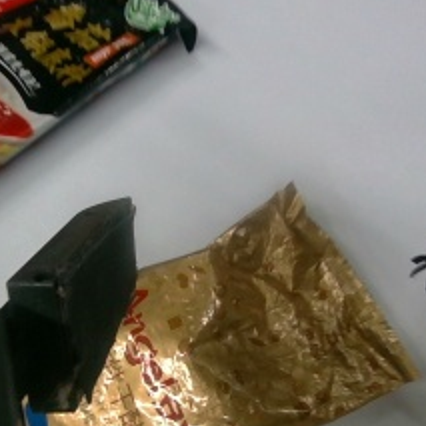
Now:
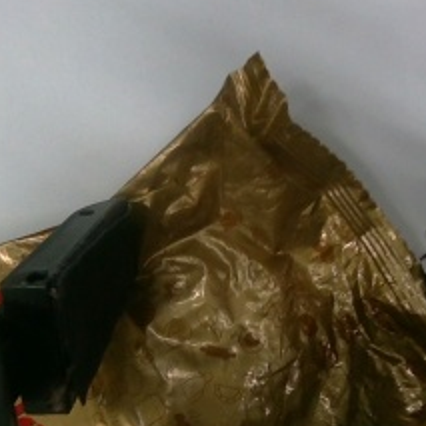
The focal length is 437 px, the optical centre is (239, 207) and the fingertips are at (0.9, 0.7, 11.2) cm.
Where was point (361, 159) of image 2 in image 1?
[347, 246]
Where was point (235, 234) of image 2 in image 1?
[271, 277]
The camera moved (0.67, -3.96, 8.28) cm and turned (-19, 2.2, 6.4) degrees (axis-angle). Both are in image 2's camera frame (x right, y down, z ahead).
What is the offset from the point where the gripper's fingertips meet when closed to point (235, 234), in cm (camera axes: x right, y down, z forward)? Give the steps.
In image 1: (271, 277)
Lens distortion: small
Without the rotation = (271, 277) rotated by (19, -2.2, -6.4) degrees = (254, 128)
Parallax in y = 128 − 234 = -106 px
Pixels from centre = 128 − 207 = -79 px
Depth = (focal length × move down − pixels from centre × move ahead) / parallax = (437 × (-3.96) − (-79) × 8.28) / (-106) = (-1730.52 − (-654.12)) / (-106) = -1076.4 / (-106) = 10.2 cm
Right of the camera = (x − centre x) × depth / focal length = (235 − 239) × 10.2 / 437 = -0.1 cm
Down from the camera = (y − centre y) × depth / focal length = (234 − 207) × 10.2 / 437 = 0.6 cm
Offset = (right, down, depth) − fingertips = (-0.1, 0.6, 10.2) − (0.9, 0.7, 11.2) = (-1.0, -0.1, -1.0) cm
Between the fingers? yes
